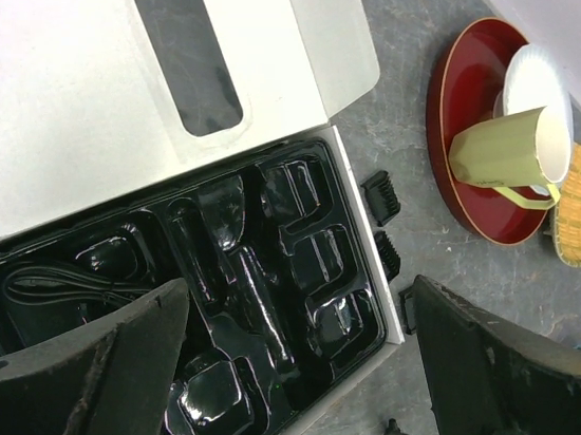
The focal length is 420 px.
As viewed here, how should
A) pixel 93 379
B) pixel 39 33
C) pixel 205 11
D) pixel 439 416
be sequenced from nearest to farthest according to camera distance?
pixel 93 379 → pixel 439 416 → pixel 39 33 → pixel 205 11

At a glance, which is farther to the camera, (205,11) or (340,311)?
(340,311)

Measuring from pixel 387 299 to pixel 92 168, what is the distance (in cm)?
25.3

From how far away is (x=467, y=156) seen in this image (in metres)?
0.473

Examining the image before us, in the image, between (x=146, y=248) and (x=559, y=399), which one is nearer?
(x=559, y=399)

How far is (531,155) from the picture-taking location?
16.06 inches

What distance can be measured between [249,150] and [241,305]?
4.35 inches

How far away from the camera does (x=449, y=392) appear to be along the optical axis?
4.23 inches

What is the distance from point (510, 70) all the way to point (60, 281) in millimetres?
549

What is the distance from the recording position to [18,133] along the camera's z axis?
21.2 cm

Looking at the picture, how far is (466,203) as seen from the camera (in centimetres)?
52.8

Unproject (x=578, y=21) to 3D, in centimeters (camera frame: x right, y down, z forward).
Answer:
(42.9, -29.2, 60.8)

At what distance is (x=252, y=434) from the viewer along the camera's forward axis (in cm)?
29.7

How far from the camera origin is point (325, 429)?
15.44 inches

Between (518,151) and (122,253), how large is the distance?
38.6cm

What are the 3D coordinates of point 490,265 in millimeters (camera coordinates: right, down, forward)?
(279, 67, 564)

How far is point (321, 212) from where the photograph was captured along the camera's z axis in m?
0.335

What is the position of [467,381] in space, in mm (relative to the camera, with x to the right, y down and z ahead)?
(42, 39, 95)

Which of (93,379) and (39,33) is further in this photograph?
(39,33)

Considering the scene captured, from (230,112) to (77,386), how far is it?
0.228m

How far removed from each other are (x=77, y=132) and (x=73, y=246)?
0.065m

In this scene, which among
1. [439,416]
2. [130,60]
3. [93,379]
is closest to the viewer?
[93,379]

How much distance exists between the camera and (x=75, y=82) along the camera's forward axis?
227 mm
